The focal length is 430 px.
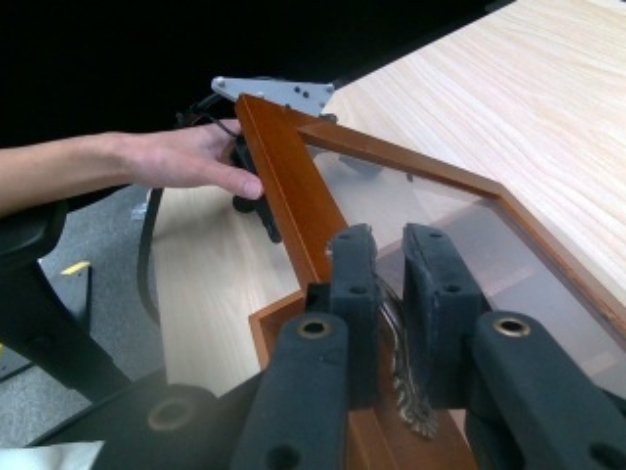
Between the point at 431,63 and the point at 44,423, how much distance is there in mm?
1369

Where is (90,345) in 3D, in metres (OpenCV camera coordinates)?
(-0.269, 0.135, 0.542)

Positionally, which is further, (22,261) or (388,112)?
(388,112)

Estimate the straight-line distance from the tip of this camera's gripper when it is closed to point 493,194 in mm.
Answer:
232

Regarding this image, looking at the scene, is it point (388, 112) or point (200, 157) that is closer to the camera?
point (200, 157)

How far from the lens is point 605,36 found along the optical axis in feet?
1.439

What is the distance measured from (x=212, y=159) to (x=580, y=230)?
0.300 meters

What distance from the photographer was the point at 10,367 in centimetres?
141.0

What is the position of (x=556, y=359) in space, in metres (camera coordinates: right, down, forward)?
(0.036, 0.018, 0.060)

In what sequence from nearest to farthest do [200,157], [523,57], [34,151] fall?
[200,157]
[34,151]
[523,57]

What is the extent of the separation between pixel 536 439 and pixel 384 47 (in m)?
0.767

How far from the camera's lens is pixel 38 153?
0.379 m

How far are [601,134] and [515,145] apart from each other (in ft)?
0.241

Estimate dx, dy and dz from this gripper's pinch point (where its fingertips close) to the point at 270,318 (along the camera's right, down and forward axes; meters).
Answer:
(-0.046, 0.049, 0.176)

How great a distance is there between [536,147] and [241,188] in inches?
10.59

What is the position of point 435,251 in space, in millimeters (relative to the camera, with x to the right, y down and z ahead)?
(27, 4, 90)

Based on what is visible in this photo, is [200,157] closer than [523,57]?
Yes

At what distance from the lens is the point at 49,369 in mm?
528

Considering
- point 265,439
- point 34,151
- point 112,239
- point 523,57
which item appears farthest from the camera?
point 112,239

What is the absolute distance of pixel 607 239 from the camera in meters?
0.299

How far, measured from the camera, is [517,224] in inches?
11.56

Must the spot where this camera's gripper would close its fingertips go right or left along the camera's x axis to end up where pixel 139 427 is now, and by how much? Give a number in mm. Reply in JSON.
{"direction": "left", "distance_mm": 41}

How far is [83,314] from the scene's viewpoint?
4.855ft

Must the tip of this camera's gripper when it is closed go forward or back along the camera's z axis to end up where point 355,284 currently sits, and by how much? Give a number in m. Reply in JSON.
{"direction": "back", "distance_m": 0.029}

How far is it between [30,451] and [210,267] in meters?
0.229

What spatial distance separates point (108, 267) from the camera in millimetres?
1600

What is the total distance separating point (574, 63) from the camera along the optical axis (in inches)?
16.85
